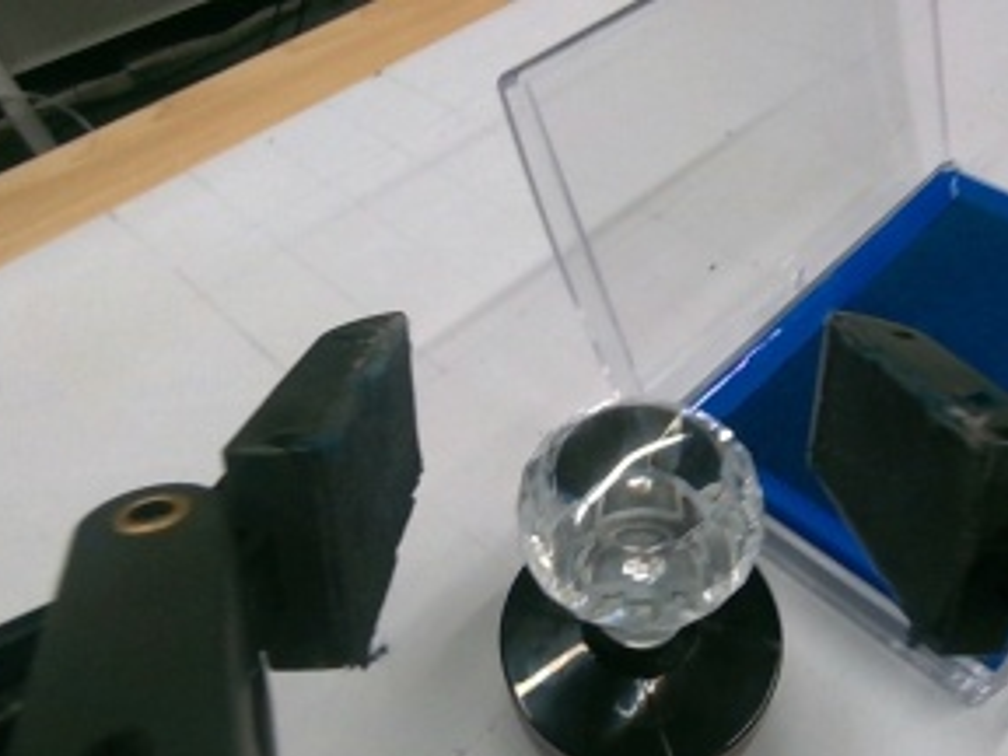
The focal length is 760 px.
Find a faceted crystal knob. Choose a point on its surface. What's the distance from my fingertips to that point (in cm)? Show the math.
Where the fingertips would meet: pixel (612, 388), depth ~ 10.8 cm
Faceted crystal knob: pixel (642, 498), depth ~ 10.4 cm
Forward = object depth - fingertip depth = 10.4 - 10.8 = -0.4 cm
Right of the fingertips ~ 0.4 cm
Down from the fingertips ~ 1.5 cm
Straight-line distance = sqrt(forward**2 + right**2 + down**2) = sqrt((-0.4)**2 + 0.4**2 + 1.5**2) = 1.6 cm
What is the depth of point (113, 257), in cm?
25.5
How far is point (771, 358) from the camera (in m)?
0.188
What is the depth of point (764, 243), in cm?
23.2
